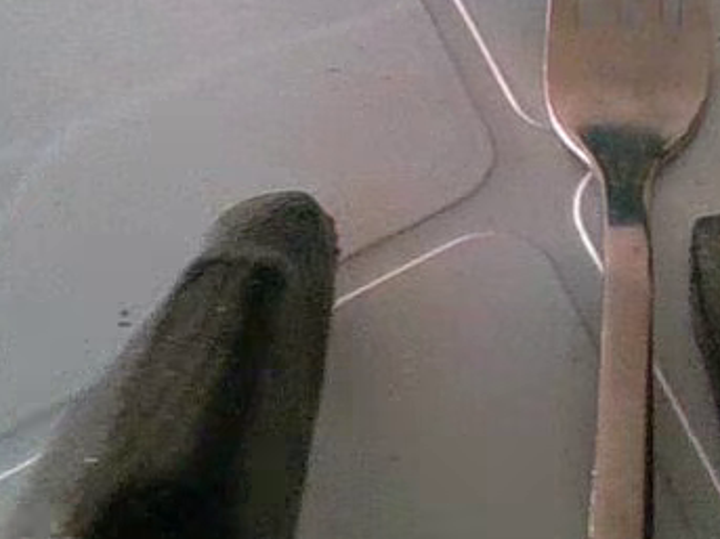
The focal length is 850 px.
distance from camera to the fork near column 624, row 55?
The fork near column 624, row 55 lies at roughly 11.7 centimeters from the camera.
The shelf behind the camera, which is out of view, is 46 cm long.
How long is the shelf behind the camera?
The shelf behind the camera is 46 cm long.
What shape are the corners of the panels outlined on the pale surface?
Rounded corners
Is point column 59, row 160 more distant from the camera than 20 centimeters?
no
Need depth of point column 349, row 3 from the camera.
Point column 349, row 3 is at a depth of 13.4 centimeters.
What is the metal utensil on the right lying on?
The fork is lying on a pale surface marked with lines.
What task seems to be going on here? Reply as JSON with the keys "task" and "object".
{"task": "reaching for or handling a utensil", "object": "fork"}
